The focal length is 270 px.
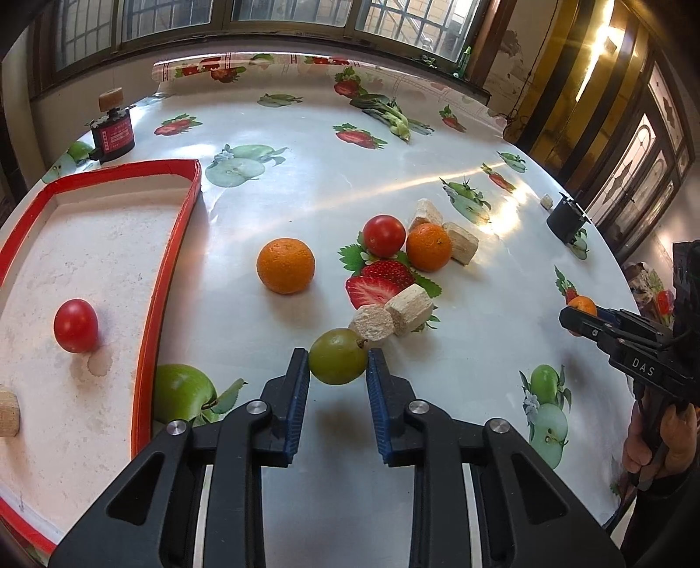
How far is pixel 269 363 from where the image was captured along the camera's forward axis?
0.460ft

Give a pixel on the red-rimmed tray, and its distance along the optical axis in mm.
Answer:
(169, 271), 140 mm

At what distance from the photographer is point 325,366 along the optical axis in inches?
4.45

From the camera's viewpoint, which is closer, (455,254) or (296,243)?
(296,243)

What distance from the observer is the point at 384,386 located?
0.094 m

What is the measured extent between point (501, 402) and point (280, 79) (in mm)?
630

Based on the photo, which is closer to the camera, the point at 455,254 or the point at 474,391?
the point at 474,391

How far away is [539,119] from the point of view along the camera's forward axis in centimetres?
92.1

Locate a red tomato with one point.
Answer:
[75, 326]

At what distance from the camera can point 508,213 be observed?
12.49 inches

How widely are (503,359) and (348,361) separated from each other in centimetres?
13.8

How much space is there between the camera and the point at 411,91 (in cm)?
49.3

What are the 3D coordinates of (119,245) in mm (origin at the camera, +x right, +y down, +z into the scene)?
(-168, -32, 157)

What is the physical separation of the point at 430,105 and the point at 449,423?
0.689 m

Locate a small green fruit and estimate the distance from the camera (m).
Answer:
[337,367], 0.112 m

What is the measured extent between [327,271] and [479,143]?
57.3 centimetres

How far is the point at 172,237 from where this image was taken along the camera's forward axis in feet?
0.458

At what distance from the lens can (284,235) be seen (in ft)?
0.649

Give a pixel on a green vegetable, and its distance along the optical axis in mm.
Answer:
(390, 114), 399 mm

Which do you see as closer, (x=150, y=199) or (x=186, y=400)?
(x=186, y=400)

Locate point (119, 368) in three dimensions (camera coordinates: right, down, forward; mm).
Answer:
(-124, 47, 112)

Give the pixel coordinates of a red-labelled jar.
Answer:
(112, 133)
